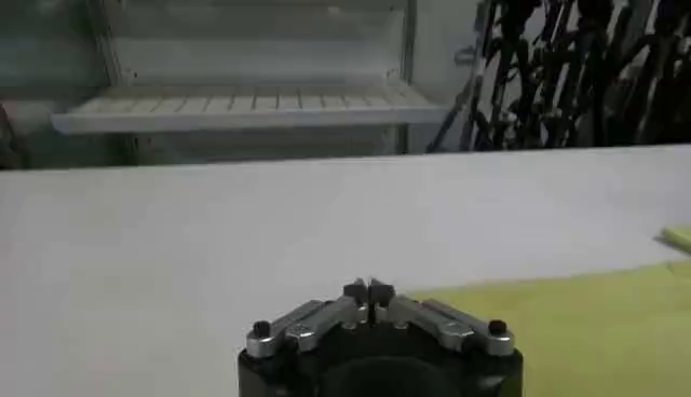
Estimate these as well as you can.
point x=523, y=84 range from camera: 95.4 cm
viewer distance to point x=594, y=122: 125.9 cm
point-to-point distance point x=596, y=155–point x=312, y=17: 90.1 cm
depth at point x=216, y=336: 21.4 cm
